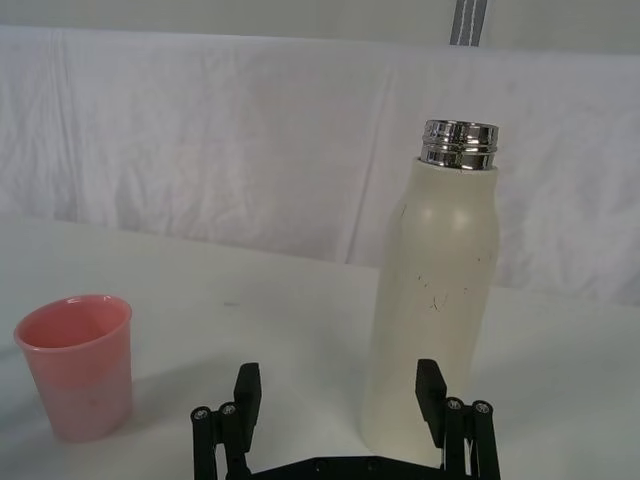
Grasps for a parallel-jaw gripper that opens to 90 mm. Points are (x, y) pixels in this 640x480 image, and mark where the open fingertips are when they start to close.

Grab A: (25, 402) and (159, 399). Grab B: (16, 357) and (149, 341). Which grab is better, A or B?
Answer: B

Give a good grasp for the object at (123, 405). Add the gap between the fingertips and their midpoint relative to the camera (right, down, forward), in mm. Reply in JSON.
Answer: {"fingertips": [[1, 376], [150, 336]], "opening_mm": 89, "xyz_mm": [-168, 76, 273]}

